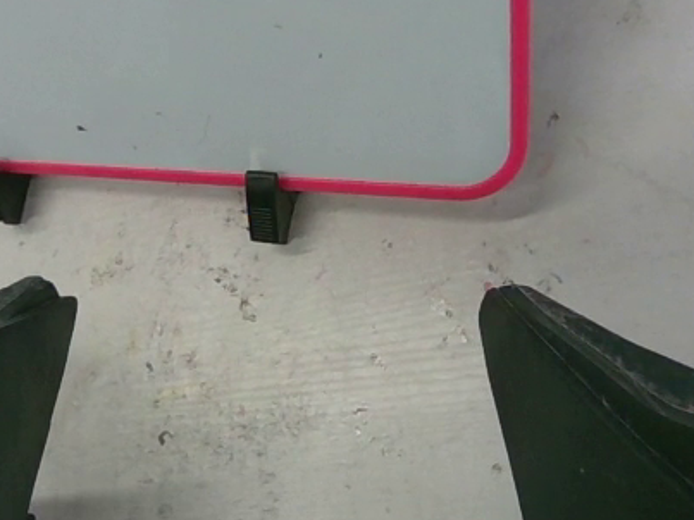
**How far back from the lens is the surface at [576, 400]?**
0.104 m

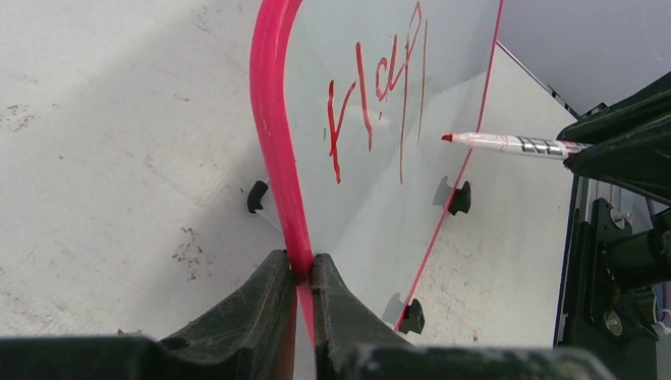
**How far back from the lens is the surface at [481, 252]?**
0.451 m

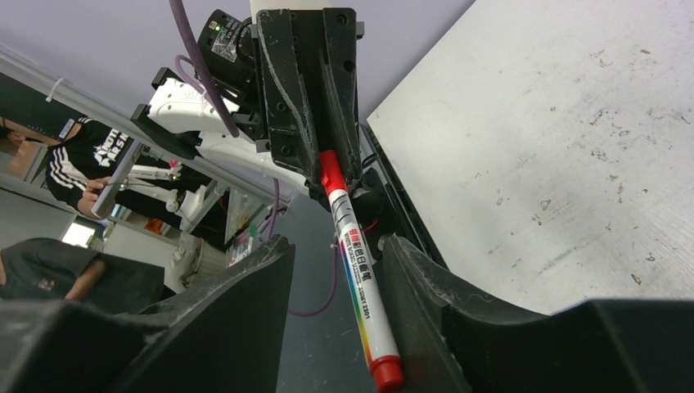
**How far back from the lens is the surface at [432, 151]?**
0.618 m

